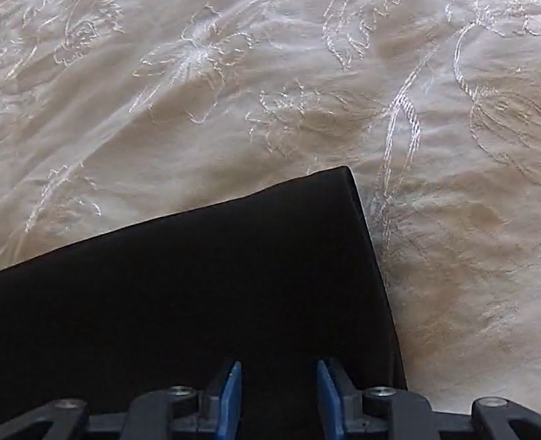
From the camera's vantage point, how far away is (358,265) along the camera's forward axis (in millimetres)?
158

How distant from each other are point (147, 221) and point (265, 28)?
11.7 centimetres

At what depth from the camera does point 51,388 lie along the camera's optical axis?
6.69 inches

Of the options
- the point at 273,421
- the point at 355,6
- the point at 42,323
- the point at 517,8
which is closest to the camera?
the point at 273,421

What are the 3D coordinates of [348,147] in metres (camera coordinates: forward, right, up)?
(0.194, 0.030, 0.028)

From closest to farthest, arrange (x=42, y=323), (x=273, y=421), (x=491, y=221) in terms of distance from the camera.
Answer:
(x=273, y=421) → (x=491, y=221) → (x=42, y=323)

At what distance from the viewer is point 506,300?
15.0 cm

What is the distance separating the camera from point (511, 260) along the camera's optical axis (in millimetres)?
155

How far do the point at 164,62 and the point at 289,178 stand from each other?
10.8cm

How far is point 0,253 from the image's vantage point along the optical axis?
0.23 metres

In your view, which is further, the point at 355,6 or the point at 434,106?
the point at 355,6

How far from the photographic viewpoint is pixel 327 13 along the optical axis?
0.768 feet

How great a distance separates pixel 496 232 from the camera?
6.34 inches

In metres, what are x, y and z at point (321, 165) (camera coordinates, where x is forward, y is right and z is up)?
(0.192, 0.020, 0.021)

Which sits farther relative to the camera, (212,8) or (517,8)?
(212,8)

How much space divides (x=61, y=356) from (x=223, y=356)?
0.07 m

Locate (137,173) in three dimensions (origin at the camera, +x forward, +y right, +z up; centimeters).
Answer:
(21.9, -5.9, 2.1)

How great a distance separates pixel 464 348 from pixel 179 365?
0.305 feet

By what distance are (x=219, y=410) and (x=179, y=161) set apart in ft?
0.45

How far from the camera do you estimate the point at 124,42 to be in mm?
271

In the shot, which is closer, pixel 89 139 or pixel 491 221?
pixel 491 221

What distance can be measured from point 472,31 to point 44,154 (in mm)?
222

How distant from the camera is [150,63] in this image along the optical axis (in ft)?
0.83
